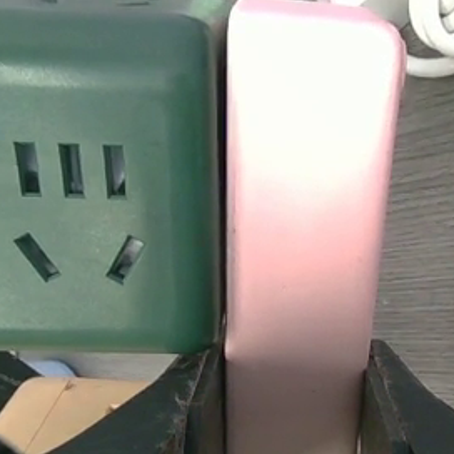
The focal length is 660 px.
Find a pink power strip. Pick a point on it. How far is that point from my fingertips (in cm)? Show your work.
Where the fingertips would meet: pixel (302, 352), depth: about 14.9 cm
Pink power strip: pixel (314, 69), depth: about 10.3 cm
Ahead = object depth - fingertip depth = 10.3 - 14.9 = -4.6 cm
Right of the fingertips: about 0.3 cm
Down from the fingertips: about -5.0 cm
Total distance = sqrt(ahead^2 + right^2 + down^2) = sqrt((-4.6)^2 + 0.3^2 + (-5.0)^2) = 6.8 cm
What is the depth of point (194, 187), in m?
0.10
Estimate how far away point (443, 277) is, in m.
0.26
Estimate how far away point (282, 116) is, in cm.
10.5
